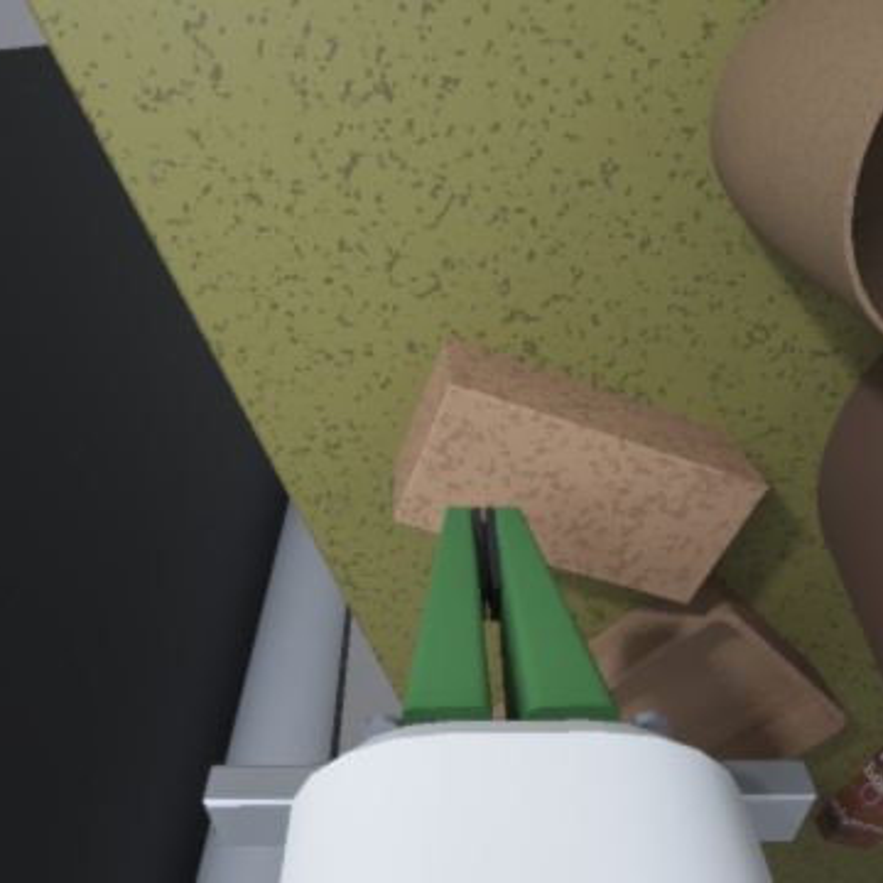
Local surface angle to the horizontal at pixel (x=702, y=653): 0 degrees
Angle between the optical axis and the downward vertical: 30 degrees
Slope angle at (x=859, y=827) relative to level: 1 degree
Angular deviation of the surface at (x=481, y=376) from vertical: 0 degrees
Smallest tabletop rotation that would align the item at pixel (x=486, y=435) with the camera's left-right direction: 21 degrees
